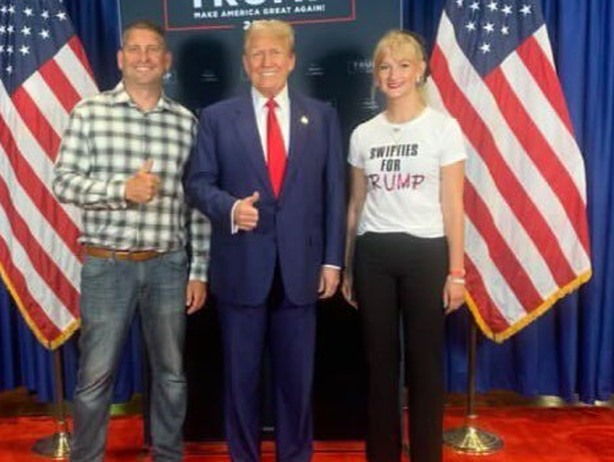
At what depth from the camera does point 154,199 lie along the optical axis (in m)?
2.32

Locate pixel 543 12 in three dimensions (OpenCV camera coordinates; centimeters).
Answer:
(107, -99, 309)

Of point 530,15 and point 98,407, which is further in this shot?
point 530,15

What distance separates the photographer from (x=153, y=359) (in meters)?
2.42

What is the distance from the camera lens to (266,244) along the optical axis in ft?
7.38

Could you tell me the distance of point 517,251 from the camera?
2.80m

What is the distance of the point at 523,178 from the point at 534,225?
0.19 m

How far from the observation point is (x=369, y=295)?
2.34 metres

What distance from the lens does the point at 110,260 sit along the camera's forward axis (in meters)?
2.28

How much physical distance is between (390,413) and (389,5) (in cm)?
157

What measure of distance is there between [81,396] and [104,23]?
1.76 meters

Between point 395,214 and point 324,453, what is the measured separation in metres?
1.14

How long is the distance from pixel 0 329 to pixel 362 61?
2166 mm

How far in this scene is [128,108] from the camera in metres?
2.29

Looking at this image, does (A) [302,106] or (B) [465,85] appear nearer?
(A) [302,106]

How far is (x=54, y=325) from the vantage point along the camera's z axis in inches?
112

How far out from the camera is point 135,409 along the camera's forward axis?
3365 millimetres

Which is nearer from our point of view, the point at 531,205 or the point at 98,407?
the point at 98,407

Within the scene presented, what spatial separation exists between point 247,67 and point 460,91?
97cm

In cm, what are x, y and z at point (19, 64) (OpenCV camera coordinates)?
(-120, -69, 276)

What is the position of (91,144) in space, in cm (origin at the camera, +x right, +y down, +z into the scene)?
(-74, -29, 227)
